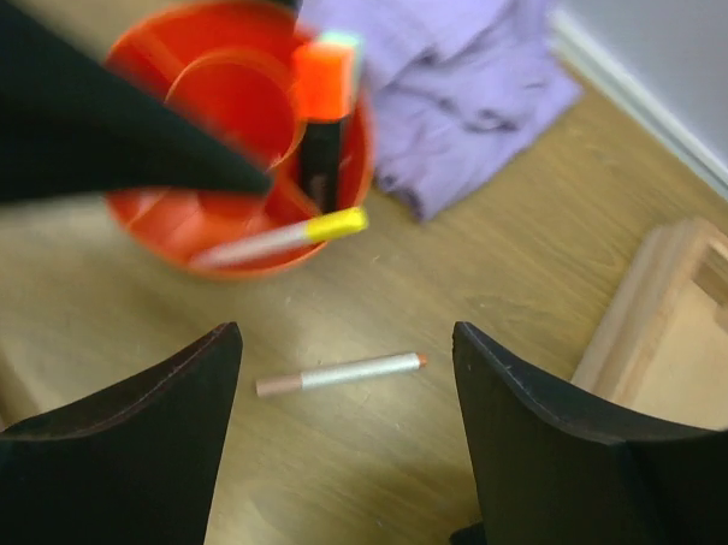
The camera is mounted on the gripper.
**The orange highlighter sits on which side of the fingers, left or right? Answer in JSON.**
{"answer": "left"}

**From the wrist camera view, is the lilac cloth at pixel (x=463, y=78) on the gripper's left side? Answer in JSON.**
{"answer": false}

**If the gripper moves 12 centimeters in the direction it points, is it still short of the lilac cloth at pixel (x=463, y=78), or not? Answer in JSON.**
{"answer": true}

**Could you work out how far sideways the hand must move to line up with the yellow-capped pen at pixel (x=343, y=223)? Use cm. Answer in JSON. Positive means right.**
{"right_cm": -0.4}

